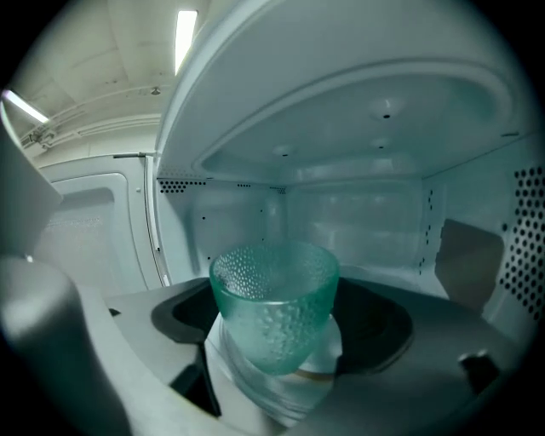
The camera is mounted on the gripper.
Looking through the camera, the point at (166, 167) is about 0.09 meters away.
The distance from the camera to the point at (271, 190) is 0.28 meters.
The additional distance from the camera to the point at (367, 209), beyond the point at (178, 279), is 0.07 meters.
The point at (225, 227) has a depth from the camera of 0.20 meters.
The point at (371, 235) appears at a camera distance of 0.20 meters.
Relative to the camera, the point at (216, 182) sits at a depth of 0.18 meters.
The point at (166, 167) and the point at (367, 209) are 0.29 meters apart.
